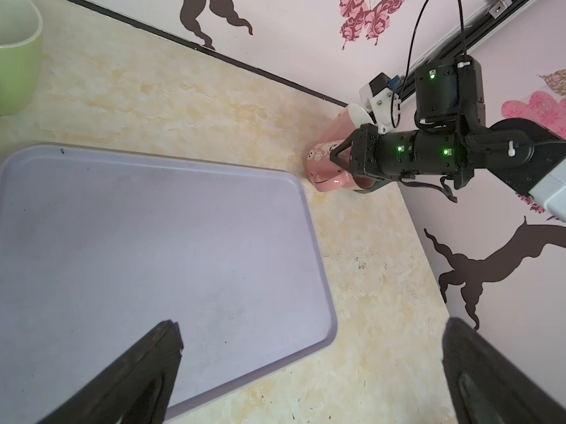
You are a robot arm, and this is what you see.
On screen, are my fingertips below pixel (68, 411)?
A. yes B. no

B. no

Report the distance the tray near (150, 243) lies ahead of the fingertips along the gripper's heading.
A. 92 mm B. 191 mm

B. 191 mm

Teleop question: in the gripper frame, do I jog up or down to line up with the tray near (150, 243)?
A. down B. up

A. down

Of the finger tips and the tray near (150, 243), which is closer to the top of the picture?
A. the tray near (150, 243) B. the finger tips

A. the tray near (150, 243)

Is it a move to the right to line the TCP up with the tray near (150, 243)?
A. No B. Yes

A. No

